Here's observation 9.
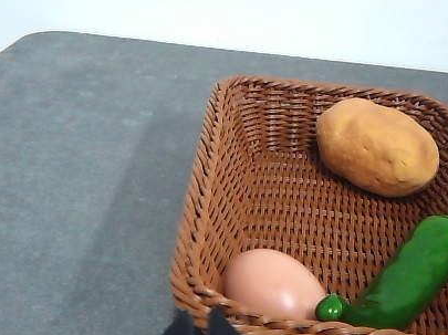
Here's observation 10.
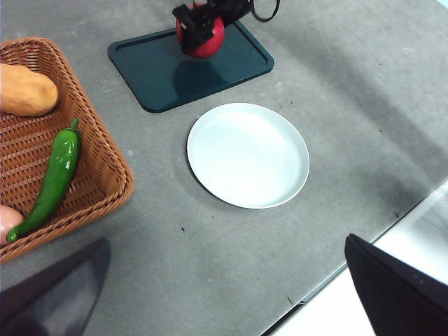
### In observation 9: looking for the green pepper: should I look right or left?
right

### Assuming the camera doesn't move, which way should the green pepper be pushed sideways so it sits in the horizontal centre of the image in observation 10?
right

